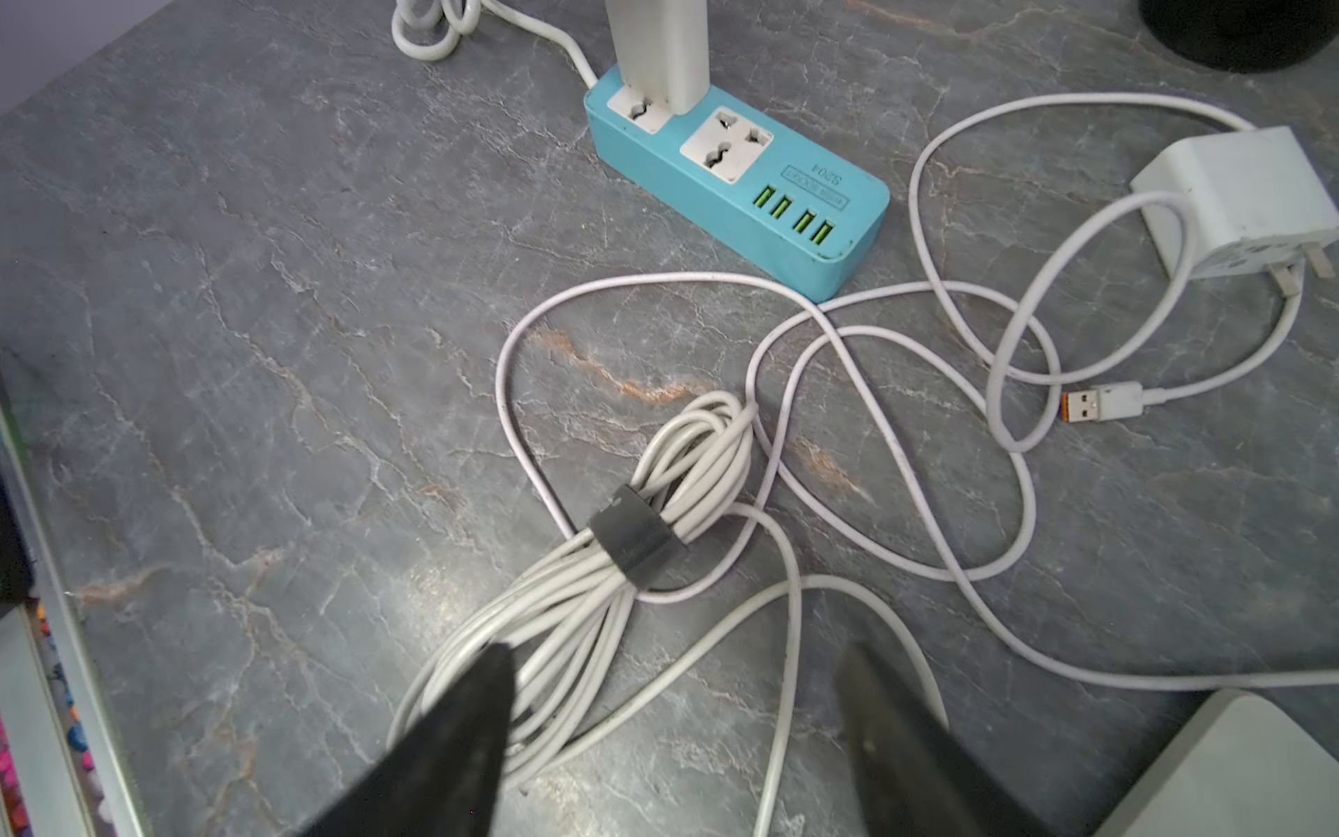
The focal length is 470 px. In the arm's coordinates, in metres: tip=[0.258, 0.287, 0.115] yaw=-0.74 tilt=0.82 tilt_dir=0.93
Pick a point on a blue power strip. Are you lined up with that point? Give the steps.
Blue power strip: at (797, 216)
Where the gripper would land if lowered vertically: (697, 636)
Error right in the picture ~ 0.048 m
Error up in the picture ~ 0.162 m
Picture right, in the arm's axes = (cos(yaw), sin(yaw)) = (cos(-0.74), sin(-0.74)) = (0.738, -0.674)
Picture up, in the arm's axes = (-sin(yaw), cos(yaw)) = (0.674, 0.738)
Move = error right * picture right + error up * picture up = 0.048 * (0.738, -0.674) + 0.162 * (0.674, 0.738) = (0.145, 0.087) m
New position = tip + move = (0.258, 0.287) + (0.145, 0.087) = (0.403, 0.374) m
Distance to move = sqrt(0.145**2 + 0.087**2) = 0.169 m
Lined up (within 0.02 m)? 0.169 >= 0.02, so no
